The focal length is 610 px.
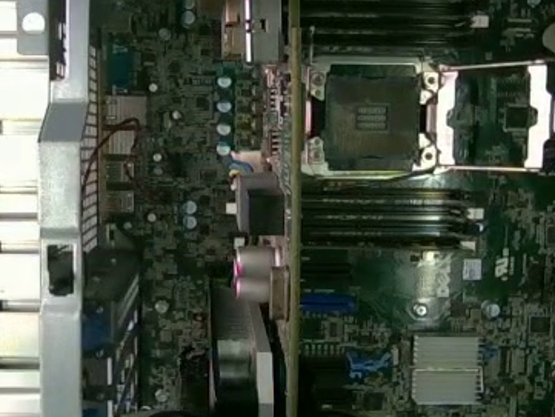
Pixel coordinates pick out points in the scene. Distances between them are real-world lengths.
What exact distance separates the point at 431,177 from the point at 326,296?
3.89 inches

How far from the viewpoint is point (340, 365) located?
15.57 inches

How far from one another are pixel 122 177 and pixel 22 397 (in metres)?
0.172

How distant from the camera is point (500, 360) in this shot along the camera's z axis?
407 mm

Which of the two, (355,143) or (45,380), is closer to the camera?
(45,380)

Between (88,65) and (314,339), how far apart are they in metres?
0.234

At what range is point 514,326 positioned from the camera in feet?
1.332

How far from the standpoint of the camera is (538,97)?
1.127 feet

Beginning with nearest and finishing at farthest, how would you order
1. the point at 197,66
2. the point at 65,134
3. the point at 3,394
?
the point at 65,134 → the point at 197,66 → the point at 3,394

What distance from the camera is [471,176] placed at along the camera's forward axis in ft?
1.287

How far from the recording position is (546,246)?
40.2cm

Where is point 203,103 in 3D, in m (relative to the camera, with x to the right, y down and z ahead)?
(-0.046, -0.065, 0.371)

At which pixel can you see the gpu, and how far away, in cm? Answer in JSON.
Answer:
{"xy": [266, 279], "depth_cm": 13.7}

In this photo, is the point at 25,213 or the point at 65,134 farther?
the point at 25,213

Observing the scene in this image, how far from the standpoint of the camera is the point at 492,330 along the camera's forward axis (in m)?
0.405

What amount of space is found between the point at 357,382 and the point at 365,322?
1.55 inches

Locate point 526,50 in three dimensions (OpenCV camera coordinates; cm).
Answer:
(15.3, -9.8, 38.8)

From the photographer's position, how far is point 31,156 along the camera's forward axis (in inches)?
15.01
